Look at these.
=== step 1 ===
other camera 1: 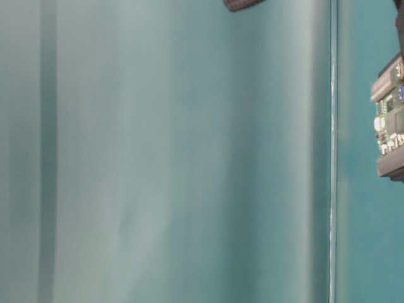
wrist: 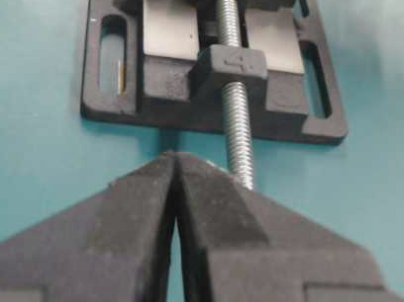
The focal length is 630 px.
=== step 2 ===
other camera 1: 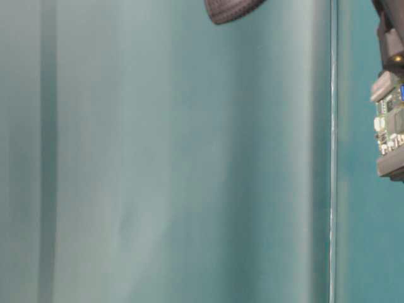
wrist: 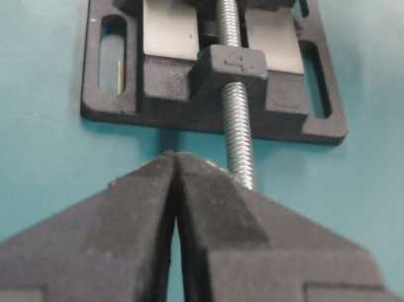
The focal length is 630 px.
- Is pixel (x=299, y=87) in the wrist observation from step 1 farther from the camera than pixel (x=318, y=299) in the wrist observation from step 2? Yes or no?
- yes
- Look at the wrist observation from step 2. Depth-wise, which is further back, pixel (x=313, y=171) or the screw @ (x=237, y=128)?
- pixel (x=313, y=171)
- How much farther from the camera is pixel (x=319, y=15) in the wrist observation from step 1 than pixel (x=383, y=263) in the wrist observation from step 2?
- 10.7 centimetres
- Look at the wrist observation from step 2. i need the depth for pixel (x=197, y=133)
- 38.1 centimetres
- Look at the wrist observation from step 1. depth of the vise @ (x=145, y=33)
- 37.9 centimetres
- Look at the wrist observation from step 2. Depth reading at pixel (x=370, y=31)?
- 48.6 centimetres
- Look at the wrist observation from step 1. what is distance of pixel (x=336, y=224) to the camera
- 36.7 centimetres
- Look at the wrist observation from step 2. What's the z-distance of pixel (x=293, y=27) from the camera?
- 42.2 centimetres
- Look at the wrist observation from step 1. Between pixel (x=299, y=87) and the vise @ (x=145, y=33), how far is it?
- 9.9 centimetres
